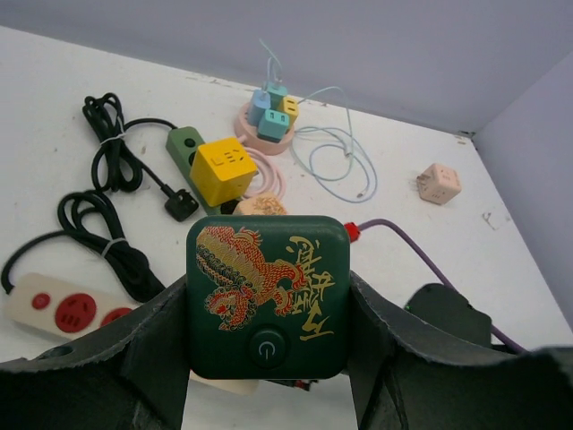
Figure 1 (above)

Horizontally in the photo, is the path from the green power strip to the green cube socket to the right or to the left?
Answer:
right
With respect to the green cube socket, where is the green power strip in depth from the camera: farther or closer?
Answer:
farther
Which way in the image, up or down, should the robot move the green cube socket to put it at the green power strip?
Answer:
up
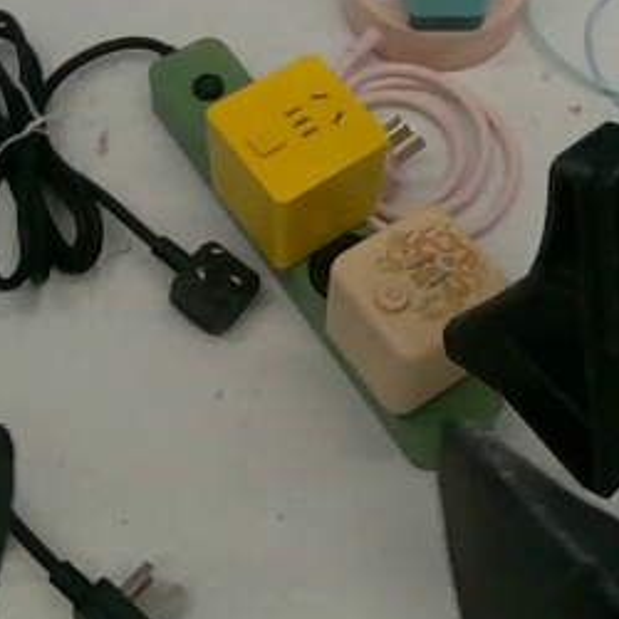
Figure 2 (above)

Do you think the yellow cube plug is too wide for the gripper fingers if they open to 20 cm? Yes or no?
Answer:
no
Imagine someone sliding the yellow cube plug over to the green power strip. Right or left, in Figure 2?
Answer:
left
